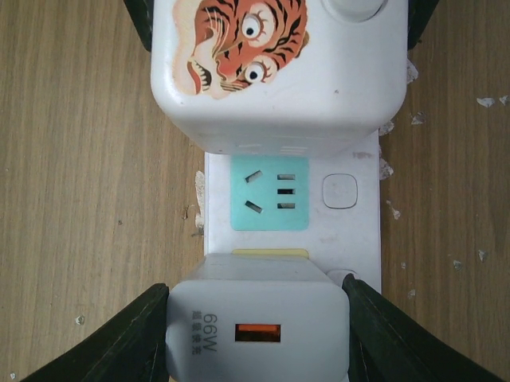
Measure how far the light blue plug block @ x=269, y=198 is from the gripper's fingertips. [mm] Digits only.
50
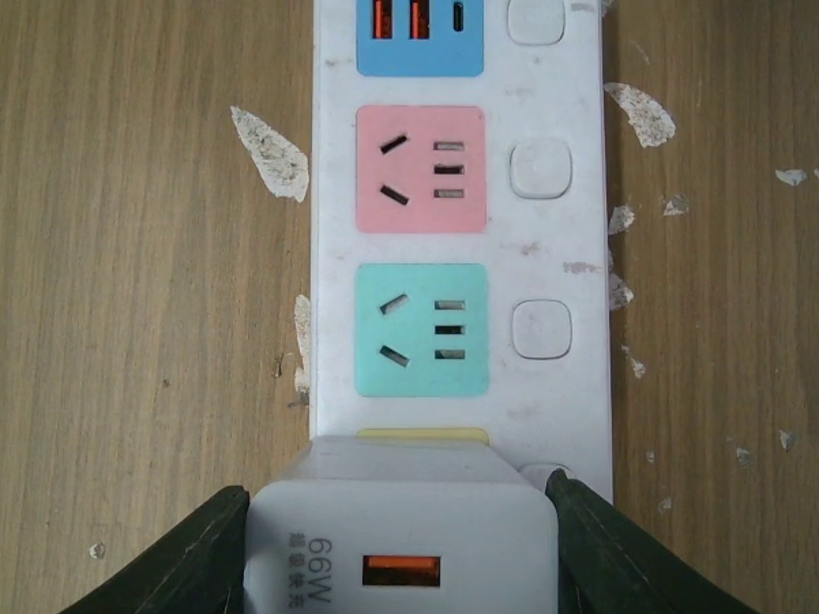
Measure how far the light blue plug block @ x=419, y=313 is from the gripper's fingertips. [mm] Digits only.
55
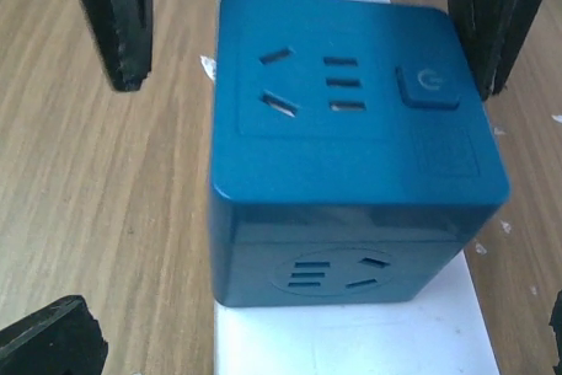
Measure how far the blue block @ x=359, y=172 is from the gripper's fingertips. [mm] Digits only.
31
